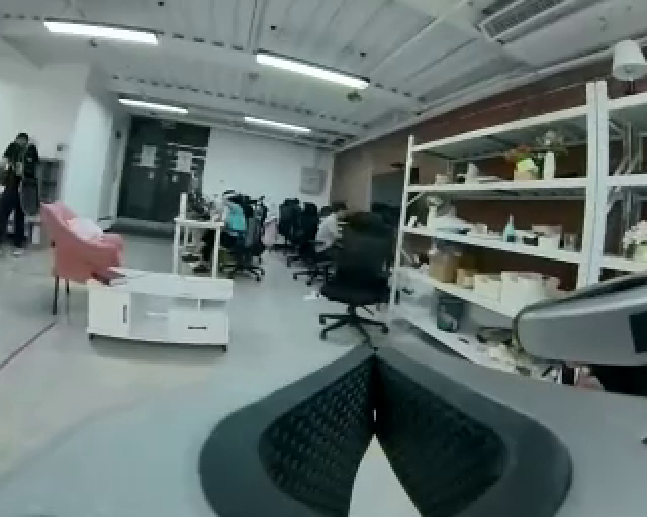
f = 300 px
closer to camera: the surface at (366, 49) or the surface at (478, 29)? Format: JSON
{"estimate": "surface at (478, 29)"}
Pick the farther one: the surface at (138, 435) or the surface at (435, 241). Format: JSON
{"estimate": "surface at (435, 241)"}
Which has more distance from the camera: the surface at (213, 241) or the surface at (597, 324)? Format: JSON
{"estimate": "surface at (213, 241)"}
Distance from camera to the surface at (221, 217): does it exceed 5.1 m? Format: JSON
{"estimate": false}
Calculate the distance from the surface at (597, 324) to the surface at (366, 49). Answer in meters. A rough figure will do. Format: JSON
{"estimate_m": 3.5}
